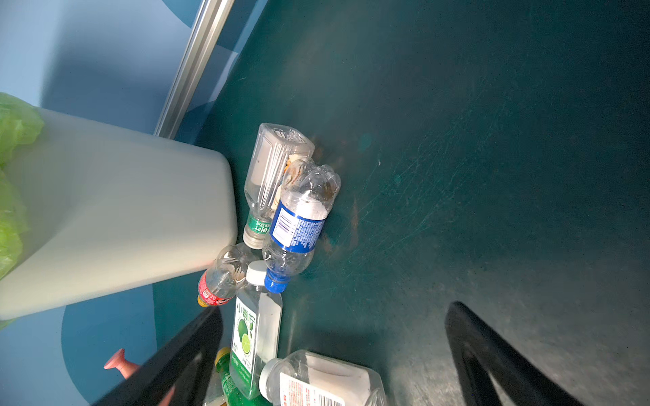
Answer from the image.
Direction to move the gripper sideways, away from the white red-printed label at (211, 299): right.
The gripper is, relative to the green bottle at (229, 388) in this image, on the right.
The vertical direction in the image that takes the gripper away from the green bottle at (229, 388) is up.
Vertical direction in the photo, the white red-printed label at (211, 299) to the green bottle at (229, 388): down.
